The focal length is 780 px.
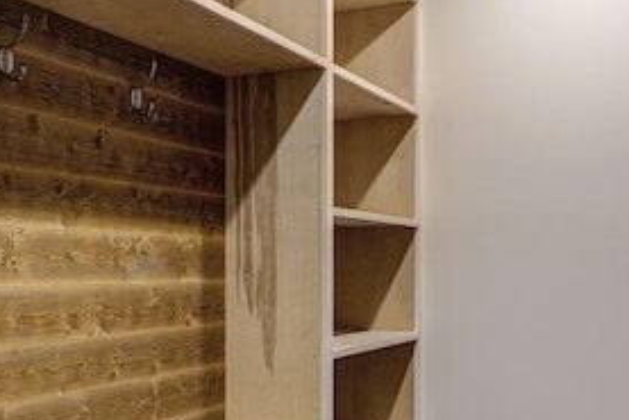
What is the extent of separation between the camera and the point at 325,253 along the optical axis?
89.1 inches

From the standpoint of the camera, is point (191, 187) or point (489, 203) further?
point (489, 203)

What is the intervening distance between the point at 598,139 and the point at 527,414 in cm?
100

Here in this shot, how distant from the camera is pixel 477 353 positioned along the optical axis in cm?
281

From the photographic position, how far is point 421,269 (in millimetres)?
2943

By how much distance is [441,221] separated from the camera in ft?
9.55

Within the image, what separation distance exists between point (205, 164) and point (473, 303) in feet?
3.70

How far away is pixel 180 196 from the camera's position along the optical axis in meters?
2.24

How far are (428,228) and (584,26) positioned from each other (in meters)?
0.90

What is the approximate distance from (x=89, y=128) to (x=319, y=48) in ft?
2.28

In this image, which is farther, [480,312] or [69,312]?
[480,312]

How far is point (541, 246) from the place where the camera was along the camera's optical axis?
2723 millimetres

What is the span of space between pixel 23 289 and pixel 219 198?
0.76 m

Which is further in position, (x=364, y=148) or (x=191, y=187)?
(x=364, y=148)

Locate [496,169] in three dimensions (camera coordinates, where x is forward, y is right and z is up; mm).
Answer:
(2823, 667, 147)

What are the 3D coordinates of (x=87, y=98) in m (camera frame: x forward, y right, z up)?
(1.94, -0.53, 0.26)

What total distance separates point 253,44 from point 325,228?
55cm

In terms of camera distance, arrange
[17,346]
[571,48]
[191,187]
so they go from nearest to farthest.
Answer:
[17,346] < [191,187] < [571,48]

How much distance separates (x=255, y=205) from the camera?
2.37m

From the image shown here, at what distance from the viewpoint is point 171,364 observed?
2.17m

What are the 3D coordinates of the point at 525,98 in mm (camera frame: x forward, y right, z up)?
(2790, 763, 396)

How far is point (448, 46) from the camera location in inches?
116

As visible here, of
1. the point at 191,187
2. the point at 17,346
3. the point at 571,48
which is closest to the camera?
the point at 17,346
